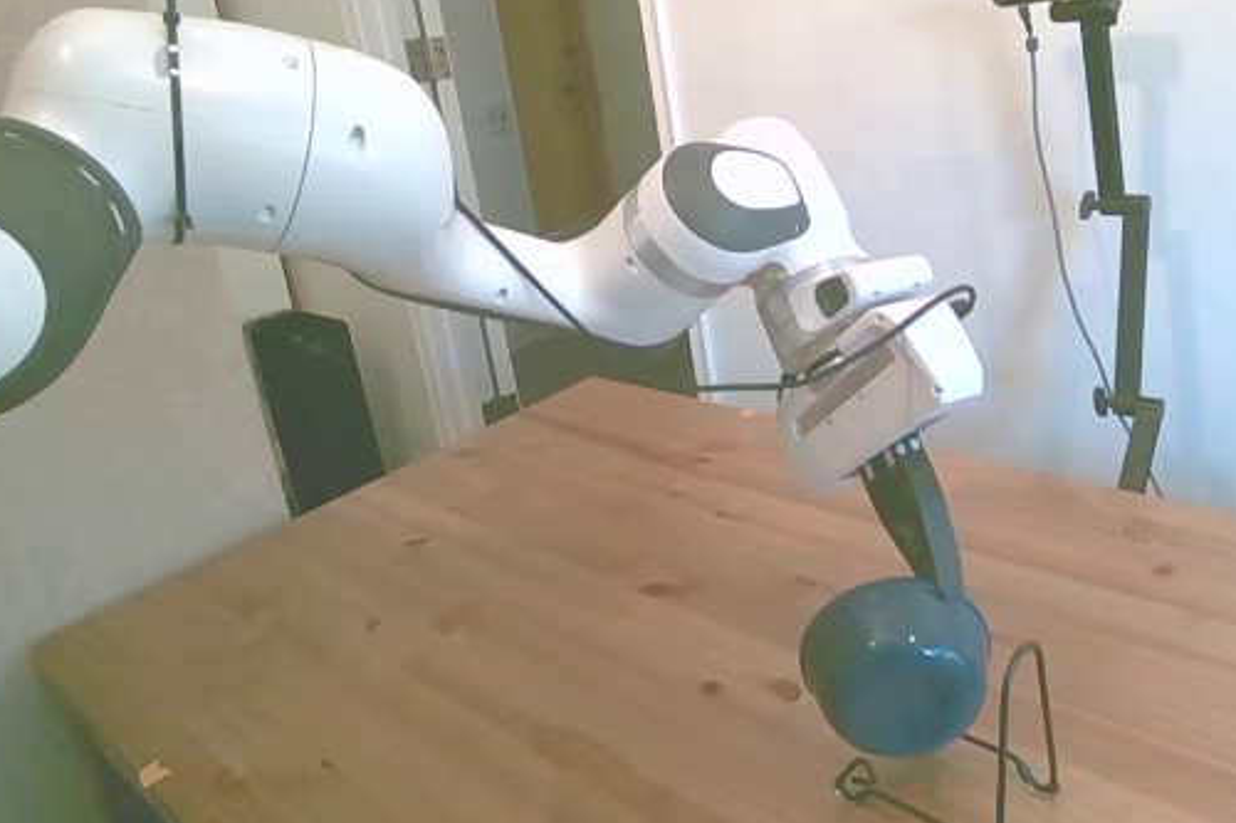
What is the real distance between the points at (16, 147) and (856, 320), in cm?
42.8
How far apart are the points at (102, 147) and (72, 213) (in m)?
0.050
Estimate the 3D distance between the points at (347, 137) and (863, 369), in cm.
33.8
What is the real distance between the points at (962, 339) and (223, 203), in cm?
40.2
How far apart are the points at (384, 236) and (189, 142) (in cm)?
10.0
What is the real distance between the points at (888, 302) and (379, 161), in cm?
29.9
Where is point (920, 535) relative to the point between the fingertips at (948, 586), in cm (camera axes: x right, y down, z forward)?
-1.7, -3.3, -0.2
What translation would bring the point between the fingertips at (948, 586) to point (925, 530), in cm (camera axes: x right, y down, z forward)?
-1.4, -3.6, -0.3
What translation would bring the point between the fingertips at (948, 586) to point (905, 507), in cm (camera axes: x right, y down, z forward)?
-2.5, -4.8, 0.7
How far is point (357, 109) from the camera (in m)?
0.464
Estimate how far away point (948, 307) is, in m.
0.595
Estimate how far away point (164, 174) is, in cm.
42.2
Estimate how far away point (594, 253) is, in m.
0.656
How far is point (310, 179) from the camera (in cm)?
45.3
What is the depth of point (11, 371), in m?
0.351
